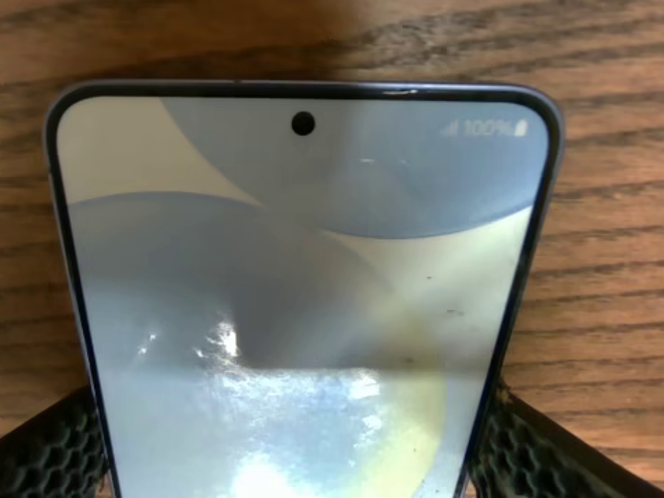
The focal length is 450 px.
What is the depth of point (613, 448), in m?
0.101
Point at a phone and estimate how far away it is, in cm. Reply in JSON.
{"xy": [299, 219], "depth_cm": 6.9}
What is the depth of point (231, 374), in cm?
8.0
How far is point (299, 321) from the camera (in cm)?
7.6
